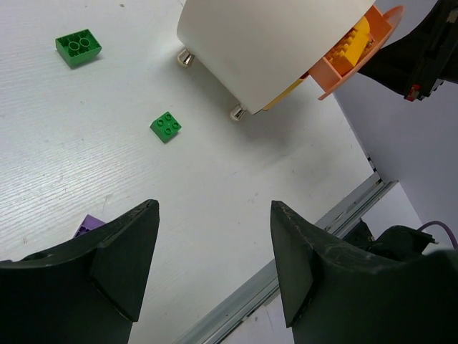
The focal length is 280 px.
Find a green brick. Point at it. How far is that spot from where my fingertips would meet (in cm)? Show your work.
Where the fingertips would meet: at (213, 206), depth: about 14.9 cm
Green brick: at (79, 46), depth: about 37.7 cm
Forward = object depth - fingertip depth = 37.7 - 14.9 = 22.8 cm
Right of the fingertips: about -19.1 cm
Down from the fingertips: about -19.0 cm
Distance = sqrt(forward^2 + right^2 + down^2) = sqrt(22.8^2 + (-19.1)^2 + (-19.0)^2) = 35.3 cm
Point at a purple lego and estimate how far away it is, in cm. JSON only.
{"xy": [91, 222], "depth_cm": 33.6}
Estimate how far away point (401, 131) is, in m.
0.630
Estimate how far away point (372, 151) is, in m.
0.699
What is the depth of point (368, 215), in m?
0.601
